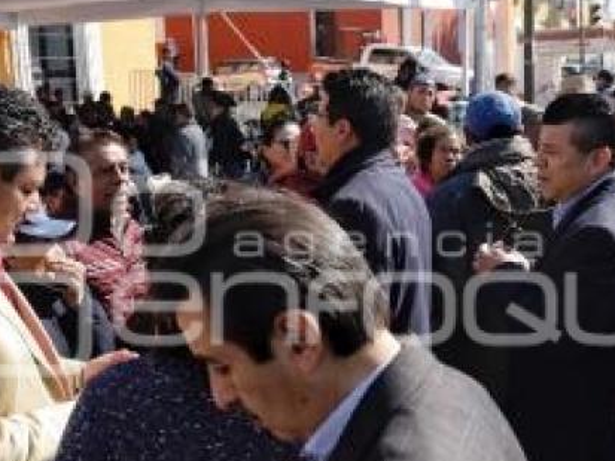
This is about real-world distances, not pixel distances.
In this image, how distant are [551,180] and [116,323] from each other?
137 cm

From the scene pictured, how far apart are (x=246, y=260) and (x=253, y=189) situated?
0.26m

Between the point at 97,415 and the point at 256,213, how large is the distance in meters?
0.51

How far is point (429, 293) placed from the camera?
11.2 ft

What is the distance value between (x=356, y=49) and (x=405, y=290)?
23.2 metres

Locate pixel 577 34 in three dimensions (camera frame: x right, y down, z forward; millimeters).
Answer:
(9638, -7001, 35998)

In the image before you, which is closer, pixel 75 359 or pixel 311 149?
pixel 75 359

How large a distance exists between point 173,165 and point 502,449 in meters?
8.86

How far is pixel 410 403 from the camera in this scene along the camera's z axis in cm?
112

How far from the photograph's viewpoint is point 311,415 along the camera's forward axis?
1210 mm

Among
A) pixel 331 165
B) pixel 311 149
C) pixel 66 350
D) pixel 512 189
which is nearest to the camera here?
pixel 66 350

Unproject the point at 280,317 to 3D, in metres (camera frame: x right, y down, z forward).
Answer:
(-0.03, 0.10, 1.16)

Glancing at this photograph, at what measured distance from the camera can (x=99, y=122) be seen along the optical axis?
34.6 ft

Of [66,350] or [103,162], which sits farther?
[103,162]

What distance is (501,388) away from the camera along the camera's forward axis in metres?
2.94

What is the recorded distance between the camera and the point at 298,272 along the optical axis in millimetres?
1173

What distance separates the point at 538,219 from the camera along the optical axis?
12.5 feet

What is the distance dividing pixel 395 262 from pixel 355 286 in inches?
73.5

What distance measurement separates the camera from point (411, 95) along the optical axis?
7.32m

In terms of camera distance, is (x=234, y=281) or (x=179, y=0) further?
(x=179, y=0)

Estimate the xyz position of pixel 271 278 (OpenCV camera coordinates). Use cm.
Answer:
(-4, 6, 118)

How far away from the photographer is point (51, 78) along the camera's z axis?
53.2 feet

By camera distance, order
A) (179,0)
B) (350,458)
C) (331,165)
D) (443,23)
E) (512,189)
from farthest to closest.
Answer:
1. (443,23)
2. (179,0)
3. (512,189)
4. (331,165)
5. (350,458)
